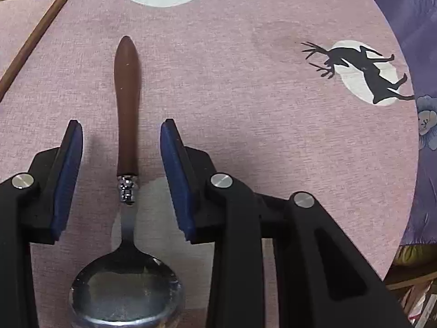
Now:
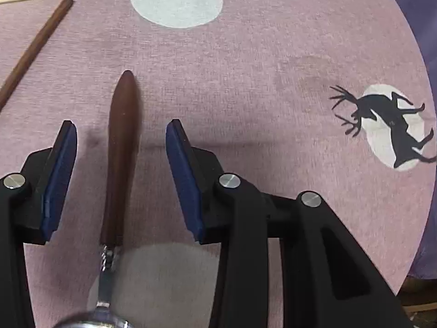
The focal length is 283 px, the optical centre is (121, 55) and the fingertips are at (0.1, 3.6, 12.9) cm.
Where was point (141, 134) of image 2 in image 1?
[143, 86]
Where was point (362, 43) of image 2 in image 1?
[328, 11]
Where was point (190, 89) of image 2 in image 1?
[179, 50]
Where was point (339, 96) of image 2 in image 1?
[310, 49]
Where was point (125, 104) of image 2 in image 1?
[128, 56]
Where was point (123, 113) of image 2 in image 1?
[126, 64]
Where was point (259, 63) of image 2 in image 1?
[237, 28]
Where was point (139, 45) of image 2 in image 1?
[132, 21]
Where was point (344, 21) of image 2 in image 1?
out of view
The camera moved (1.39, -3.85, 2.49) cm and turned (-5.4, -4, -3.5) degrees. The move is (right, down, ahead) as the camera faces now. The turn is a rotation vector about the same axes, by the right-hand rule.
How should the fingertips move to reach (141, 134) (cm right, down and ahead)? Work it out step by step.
In image 1: (143, 86)
Lens distortion: small
Corrected for the turn = (143, 86) rotated by (5.4, 4, 3.5) degrees = (162, 61)
Parallax in y = 61 - 134 = -73 px
Pixels from centre = 61 - 55 = 6 px
Depth = (focal length · move down - pixels from centre · move ahead) / parallax = (283 · (-3.85) - 6 · 2.49) / (-73) = (-1089.55 - 14.94) / (-73) = -1104.49 / (-73) = 15.1 cm
Right of the camera = (x - centre x) · depth / focal length = (141 - 121) · 15.1 / 283 = 1.1 cm
Down from the camera = (y - centre y) · depth / focal length = (134 - 55) · 15.1 / 283 = 4.2 cm
Offset = (right, down, depth) - fingertips = (1.1, 4.2, 15.1) - (0.1, 3.6, 12.9) = (1.0, 0.6, 2.2) cm
Would the fingertips close on that exact spot? no
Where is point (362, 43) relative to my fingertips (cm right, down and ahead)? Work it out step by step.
In image 1: (328, 11)
Lens distortion: too large to triangulate
Depth ≈ 16.6 cm
Right of the camera ≈ 19.5 cm
Down from the camera ≈ -1.0 cm
Offset = (right, down, depth) - fingertips = (19.5, -1.0, 16.6) - (0.1, 3.6, 12.9) = (19.4, -4.6, 3.7) cm
Would the fingertips close on that exact spot? no
